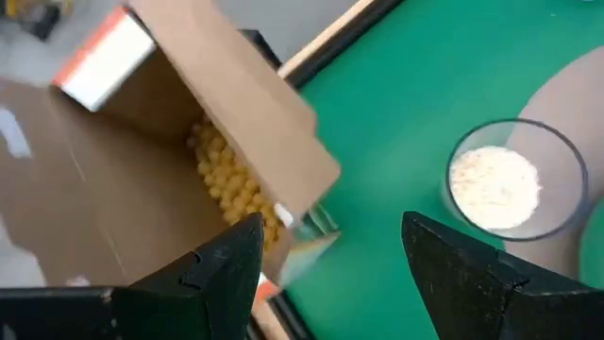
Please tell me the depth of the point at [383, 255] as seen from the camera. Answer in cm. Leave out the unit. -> 36.9
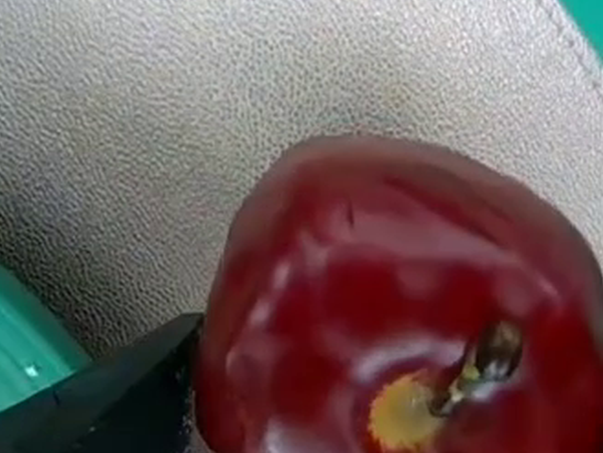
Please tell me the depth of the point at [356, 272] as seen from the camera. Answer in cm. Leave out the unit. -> 7.4
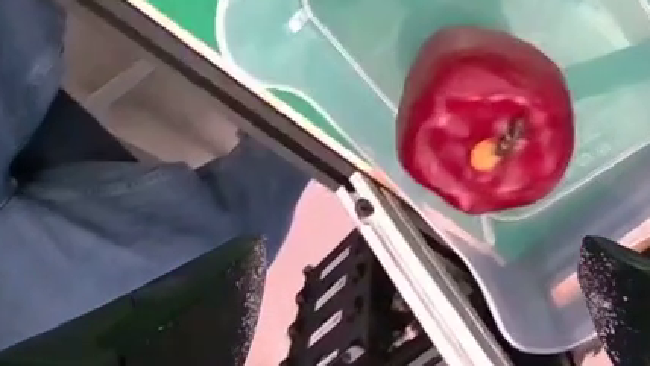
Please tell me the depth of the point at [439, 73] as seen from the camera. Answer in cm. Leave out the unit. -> 15.4
